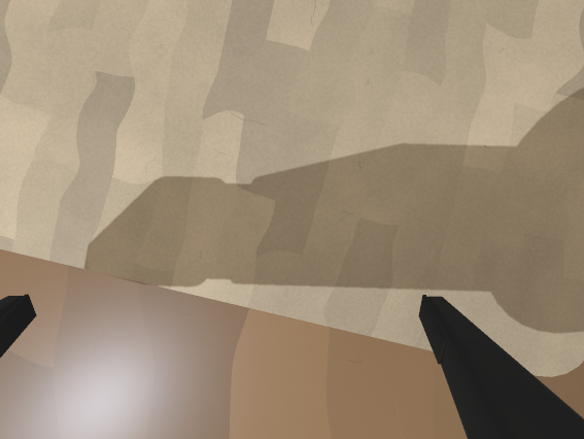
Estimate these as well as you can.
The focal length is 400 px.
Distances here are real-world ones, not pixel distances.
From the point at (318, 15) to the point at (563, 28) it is 70 mm.
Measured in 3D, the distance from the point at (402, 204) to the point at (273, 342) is 57 mm.
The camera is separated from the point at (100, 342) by 123 mm.
